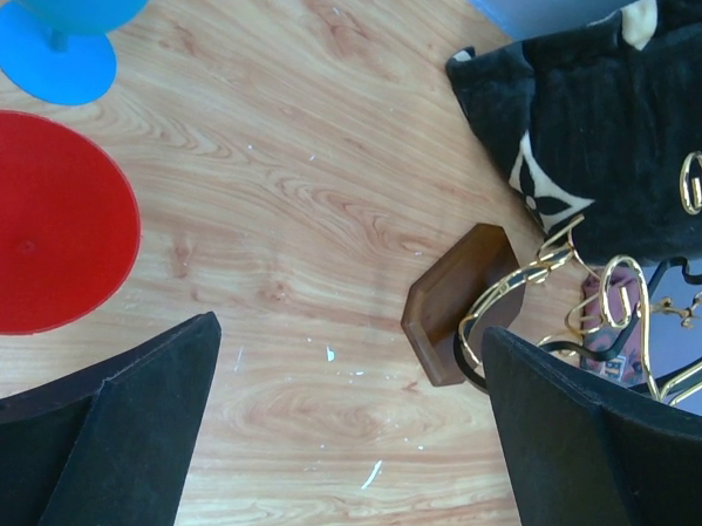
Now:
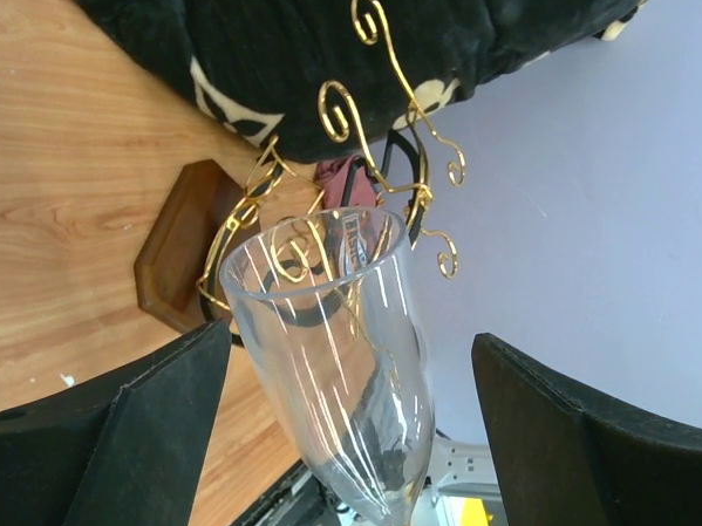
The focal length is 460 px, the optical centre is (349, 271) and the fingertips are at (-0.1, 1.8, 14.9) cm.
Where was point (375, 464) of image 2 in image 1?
out of view
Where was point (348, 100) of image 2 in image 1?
out of view
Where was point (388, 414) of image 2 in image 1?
out of view
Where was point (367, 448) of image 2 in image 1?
out of view
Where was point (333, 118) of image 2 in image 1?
[691, 189]
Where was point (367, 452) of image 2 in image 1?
out of view
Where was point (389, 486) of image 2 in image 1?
out of view
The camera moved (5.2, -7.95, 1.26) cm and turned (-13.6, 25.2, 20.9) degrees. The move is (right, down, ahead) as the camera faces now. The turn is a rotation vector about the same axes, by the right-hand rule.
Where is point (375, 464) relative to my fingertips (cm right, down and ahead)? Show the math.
In image 1: out of view, so can't triangulate
Estimated depth ≈ 13.5 cm
Right of the camera = (x − centre x) × depth ÷ focal length = (375 − 349) × 13.5 ÷ 460 = 0.8 cm
Down from the camera = (y − centre y) × depth ÷ focal length = (464 − 271) × 13.5 ÷ 460 = 5.7 cm
Offset = (right, down, depth) − fingertips = (0.8, 5.7, 13.5) − (-0.1, 1.8, 14.9) = (0.9, 3.9, -1.4) cm
Between the fingers? maybe
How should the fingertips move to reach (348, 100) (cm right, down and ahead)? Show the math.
In image 1: out of view, so can't triangulate
Estimated depth ≈ 35.5 cm
Right of the camera = (x − centre x) × depth ÷ focal length = (348 − 349) × 35.5 ÷ 460 = -0.1 cm
Down from the camera = (y − centre y) × depth ÷ focal length = (100 − 271) × 35.5 ÷ 460 = -13.2 cm
Offset = (right, down, depth) − fingertips = (-0.1, -13.2, 35.5) − (-0.1, 1.8, 14.9) = (0.0, -15.0, 20.6) cm
Between the fingers? no
